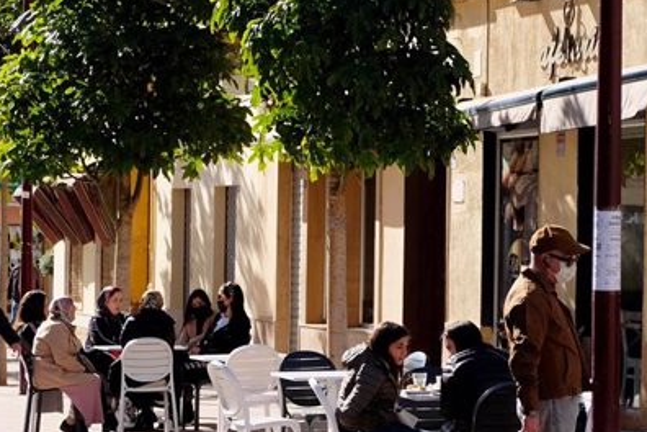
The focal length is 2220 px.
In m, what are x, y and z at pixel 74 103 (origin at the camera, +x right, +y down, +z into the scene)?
(-2.71, -1.22, 24.09)

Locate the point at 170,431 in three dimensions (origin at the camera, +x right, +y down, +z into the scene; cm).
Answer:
(-152, 215, 2209)

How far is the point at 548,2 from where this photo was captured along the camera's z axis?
2462cm

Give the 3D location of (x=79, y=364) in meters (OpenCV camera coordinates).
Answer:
(-2.35, 1.43, 21.30)

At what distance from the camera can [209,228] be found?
36.0 meters

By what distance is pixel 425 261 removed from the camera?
91.9 ft

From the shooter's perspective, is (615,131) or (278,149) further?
(278,149)

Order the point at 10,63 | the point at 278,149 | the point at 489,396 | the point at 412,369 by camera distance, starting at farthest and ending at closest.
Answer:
the point at 10,63
the point at 278,149
the point at 412,369
the point at 489,396

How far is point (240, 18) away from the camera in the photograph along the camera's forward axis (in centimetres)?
2035

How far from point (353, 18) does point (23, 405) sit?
914 cm

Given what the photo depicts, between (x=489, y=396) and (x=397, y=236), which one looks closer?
(x=489, y=396)

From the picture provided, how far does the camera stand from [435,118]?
2034cm

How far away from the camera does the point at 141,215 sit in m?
40.2

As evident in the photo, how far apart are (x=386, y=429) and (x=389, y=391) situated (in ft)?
0.81

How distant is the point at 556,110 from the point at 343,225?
300 centimetres

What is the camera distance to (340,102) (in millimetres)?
19911

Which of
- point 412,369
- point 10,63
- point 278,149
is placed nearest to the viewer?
point 412,369

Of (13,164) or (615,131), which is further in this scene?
(13,164)

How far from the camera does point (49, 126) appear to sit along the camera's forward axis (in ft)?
79.6

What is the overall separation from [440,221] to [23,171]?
5.96 metres

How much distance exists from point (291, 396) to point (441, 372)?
275cm

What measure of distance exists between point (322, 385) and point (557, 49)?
8.31 metres

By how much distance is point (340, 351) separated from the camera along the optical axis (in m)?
20.6
